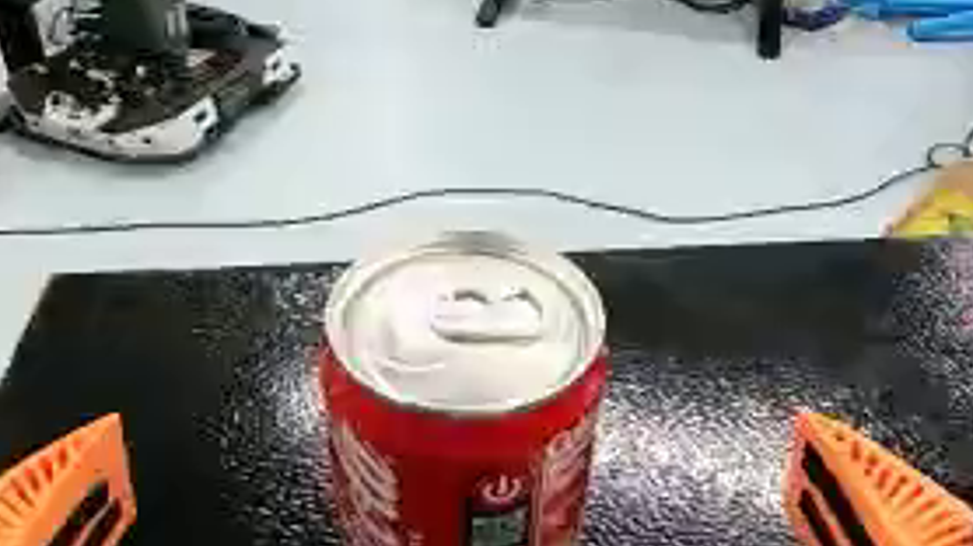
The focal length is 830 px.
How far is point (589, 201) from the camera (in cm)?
187.4
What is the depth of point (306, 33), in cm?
259.5
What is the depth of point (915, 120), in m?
2.20
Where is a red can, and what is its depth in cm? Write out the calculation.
Position in the image: (467, 337)
Opposite edges: (334, 469), (586, 469)
Span in pixels = 586 − 334 = 252 px
Real span ≈ 5.1 cm
Distance = focal length × real span / span in pixels = 830 × 5.1 / 252 = 16.8 cm
